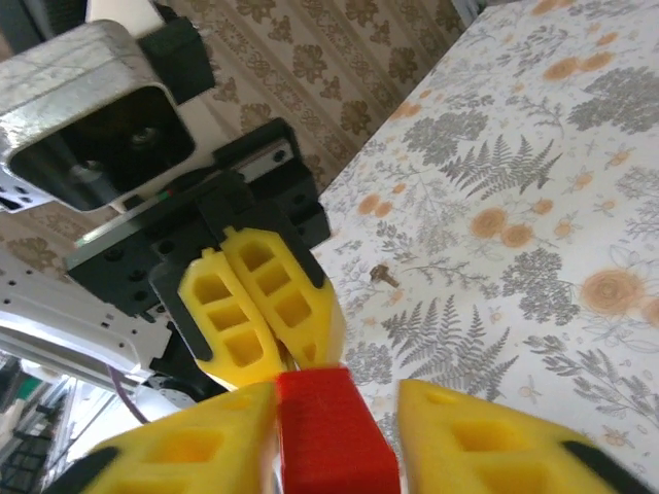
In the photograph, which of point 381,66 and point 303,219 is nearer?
point 303,219

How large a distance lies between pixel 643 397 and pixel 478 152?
337mm

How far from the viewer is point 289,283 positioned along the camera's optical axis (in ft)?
0.457

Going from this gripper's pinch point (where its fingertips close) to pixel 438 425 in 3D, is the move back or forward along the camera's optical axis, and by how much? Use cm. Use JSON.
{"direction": "back", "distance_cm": 2.3}

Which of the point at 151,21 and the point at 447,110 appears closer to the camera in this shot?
the point at 151,21

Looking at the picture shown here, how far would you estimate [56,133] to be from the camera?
0.095 m

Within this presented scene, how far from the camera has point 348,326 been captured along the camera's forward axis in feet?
1.622

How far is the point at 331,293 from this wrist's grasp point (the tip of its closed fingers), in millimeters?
50

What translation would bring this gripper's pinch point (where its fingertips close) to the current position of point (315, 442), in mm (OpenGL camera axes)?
(-5, -4, 13)

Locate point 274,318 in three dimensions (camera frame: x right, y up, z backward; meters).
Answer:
(-0.019, -0.024, -0.135)

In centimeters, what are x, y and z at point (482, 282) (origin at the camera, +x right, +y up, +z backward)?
(15.0, -3.6, -40.2)

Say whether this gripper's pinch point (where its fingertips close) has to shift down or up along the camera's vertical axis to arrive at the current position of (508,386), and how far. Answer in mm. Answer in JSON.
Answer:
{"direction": "down", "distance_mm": 79}

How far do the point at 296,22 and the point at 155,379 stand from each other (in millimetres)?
608

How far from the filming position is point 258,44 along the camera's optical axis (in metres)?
0.685

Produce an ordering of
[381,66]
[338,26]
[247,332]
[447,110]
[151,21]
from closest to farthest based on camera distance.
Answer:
1. [151,21]
2. [247,332]
3. [447,110]
4. [338,26]
5. [381,66]

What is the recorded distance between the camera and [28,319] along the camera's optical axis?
385mm

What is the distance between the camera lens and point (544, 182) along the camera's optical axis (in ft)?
1.380

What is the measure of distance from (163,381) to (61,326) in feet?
0.384

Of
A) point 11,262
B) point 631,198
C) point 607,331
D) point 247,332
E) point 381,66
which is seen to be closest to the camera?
point 247,332

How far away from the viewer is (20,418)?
1109mm

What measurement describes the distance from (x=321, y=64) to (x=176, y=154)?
68.5 cm

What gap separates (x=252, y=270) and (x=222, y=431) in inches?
3.13

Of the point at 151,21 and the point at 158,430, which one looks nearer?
the point at 158,430

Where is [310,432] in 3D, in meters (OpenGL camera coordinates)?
(-0.005, -0.039, -0.083)

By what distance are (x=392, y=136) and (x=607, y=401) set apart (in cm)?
51.5

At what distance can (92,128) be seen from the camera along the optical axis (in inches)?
3.92

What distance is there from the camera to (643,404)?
0.264m
